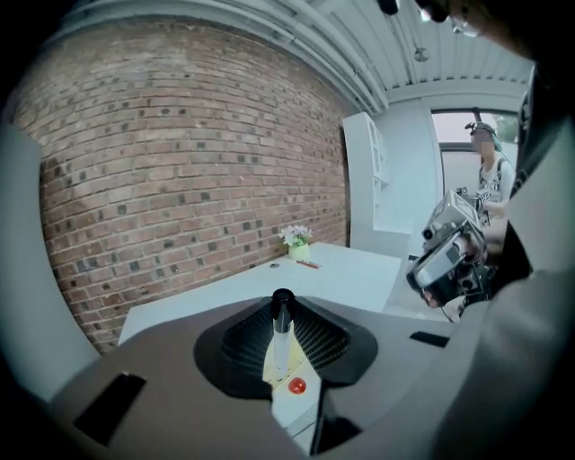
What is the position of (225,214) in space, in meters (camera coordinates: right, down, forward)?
(-0.287, -0.072, 0.609)

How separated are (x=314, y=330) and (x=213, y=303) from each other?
1.652 ft

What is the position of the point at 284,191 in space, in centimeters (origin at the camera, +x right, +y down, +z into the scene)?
(-1.3, -23.5, 82.5)

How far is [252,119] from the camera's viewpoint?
0.625 metres

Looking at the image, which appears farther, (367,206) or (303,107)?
(367,206)

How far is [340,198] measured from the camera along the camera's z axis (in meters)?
1.291

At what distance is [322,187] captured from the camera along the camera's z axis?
107.5cm

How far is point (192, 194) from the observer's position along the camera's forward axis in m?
0.502

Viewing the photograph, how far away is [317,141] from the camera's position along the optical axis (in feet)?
3.265

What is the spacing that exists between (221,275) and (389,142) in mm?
2802

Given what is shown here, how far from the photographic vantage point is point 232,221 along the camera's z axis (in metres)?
0.633

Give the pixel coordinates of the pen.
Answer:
(279, 340)

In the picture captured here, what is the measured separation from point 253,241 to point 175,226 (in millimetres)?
384

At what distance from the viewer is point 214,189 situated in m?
0.560

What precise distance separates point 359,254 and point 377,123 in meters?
2.459

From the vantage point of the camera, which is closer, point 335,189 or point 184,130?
point 184,130

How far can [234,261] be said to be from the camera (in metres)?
0.654

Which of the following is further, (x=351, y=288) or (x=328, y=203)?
(x=328, y=203)
